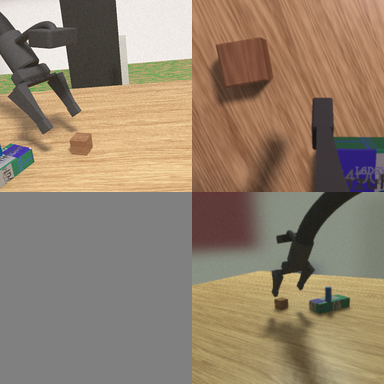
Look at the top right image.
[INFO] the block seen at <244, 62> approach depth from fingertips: 4 cm.
